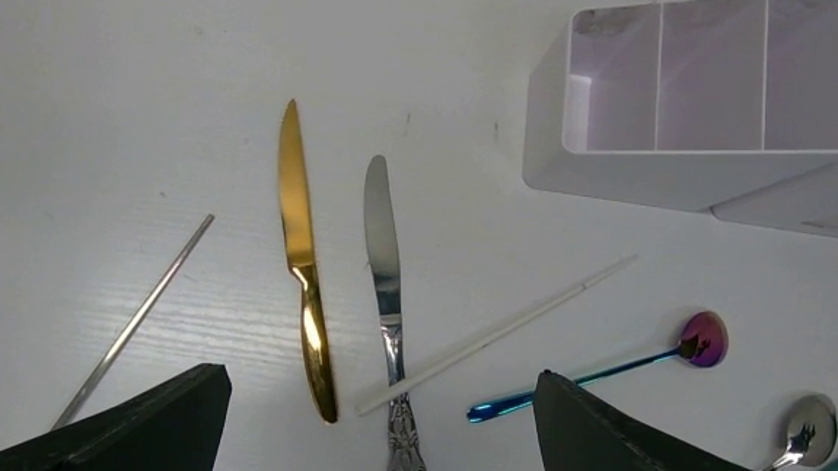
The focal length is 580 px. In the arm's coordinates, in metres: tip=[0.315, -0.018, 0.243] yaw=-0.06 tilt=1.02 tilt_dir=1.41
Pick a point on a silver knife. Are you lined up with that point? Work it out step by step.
Silver knife: pixel (386, 290)
Where the gripper would land, going straight down: (336, 386)
Gap right in the image ≈ 0.033 m
Gap up in the image ≈ 0.064 m
Image right, in the arm's axes = (cos(yaw), sin(yaw)) = (cos(-0.06), sin(-0.06)) = (0.998, -0.060)
Image up, in the arm's axes = (-sin(yaw), cos(yaw)) = (0.060, 0.998)
Move = gap right · image right + gap up · image up = 0.033 · (0.998, -0.060) + 0.064 · (0.060, 0.998) = (0.037, 0.062) m
Target = tip + move = (0.315, -0.018) + (0.037, 0.062) = (0.352, 0.044) m
Distance to move = √(0.037² + 0.062²) = 0.072 m
Lined up (within 0.02 m)? 0.072 ≥ 0.02, so no
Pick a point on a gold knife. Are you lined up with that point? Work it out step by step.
Gold knife: pixel (306, 298)
Where the gripper would land, going straight down: (336, 386)
Gap right in the image ≈ -0.021 m
Gap up in the image ≈ 0.058 m
Image right, in the arm's axes = (cos(yaw), sin(yaw)) = (cos(-0.06), sin(-0.06)) = (0.998, -0.060)
Image up, in the arm's axes = (-sin(yaw), cos(yaw)) = (0.060, 0.998)
Move = gap right · image right + gap up · image up = -0.021 · (0.998, -0.060) + 0.058 · (0.060, 0.998) = (-0.017, 0.059) m
Target = tip + move = (0.315, -0.018) + (-0.017, 0.059) = (0.298, 0.041) m
Distance to move = √((-0.017)² + 0.059²) = 0.061 m
Lined up (within 0.02 m)? 0.061 ≥ 0.02, so no
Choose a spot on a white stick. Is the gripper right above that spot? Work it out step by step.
White stick: pixel (496, 334)
Where the gripper would land, going straight down: (336, 386)
Gap right in the image ≈ 0.109 m
Gap up in the image ≈ 0.037 m
Image right, in the arm's axes = (cos(yaw), sin(yaw)) = (cos(-0.06), sin(-0.06)) = (0.998, -0.060)
Image up, in the arm's axes = (-sin(yaw), cos(yaw)) = (0.060, 0.998)
Move = gap right · image right + gap up · image up = 0.109 · (0.998, -0.060) + 0.037 · (0.060, 0.998) = (0.111, 0.030) m
Target = tip + move = (0.315, -0.018) + (0.111, 0.030) = (0.426, 0.012) m
Distance to move = √(0.111² + 0.030²) = 0.115 m
Lined up (within 0.02 m)? 0.115 ≥ 0.02, so no
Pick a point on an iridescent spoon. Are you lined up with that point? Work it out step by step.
Iridescent spoon: pixel (620, 371)
Where the gripper would land, going straight down: (336, 386)
Gap right in the image ≈ 0.201 m
Gap up in the image ≈ 0.013 m
Image right, in the arm's axes = (cos(yaw), sin(yaw)) = (cos(-0.06), sin(-0.06)) = (0.998, -0.060)
Image up, in the arm's axes = (-sin(yaw), cos(yaw)) = (0.060, 0.998)
Move = gap right · image right + gap up · image up = 0.201 · (0.998, -0.060) + 0.013 · (0.060, 0.998) = (0.201, 0.001) m
Target = tip + move = (0.315, -0.018) + (0.201, 0.001) = (0.516, -0.017) m
Distance to move = √(0.201² + 0.001²) = 0.201 m
Lined up (within 0.02 m)? 0.201 ≥ 0.02, so no
